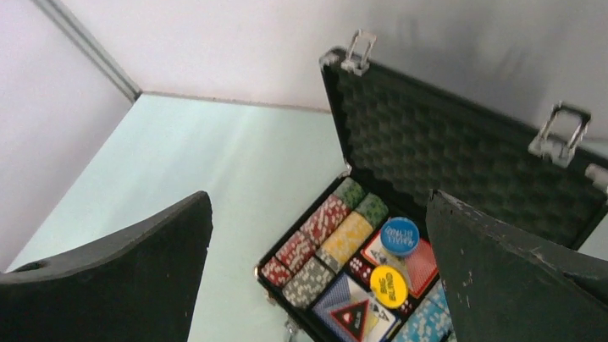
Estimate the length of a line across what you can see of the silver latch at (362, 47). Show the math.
Actual size ≈ 4.4 cm
Endpoints: (352, 72), (369, 33)
Size in pixels = √((369 − 352)² + (72 − 33)²) = 43 px
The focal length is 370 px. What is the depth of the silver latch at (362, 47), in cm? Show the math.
Depth = focal length × actual size / size in pixels = 370 × 4.4 / 43 = 37.9 cm
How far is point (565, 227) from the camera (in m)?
0.305
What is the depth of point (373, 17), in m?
0.497
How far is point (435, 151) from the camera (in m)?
0.382
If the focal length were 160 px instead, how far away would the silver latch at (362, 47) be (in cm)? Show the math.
Depth = focal length × actual size / size in pixels = 160 × 4.4 / 43 = 16.4 cm
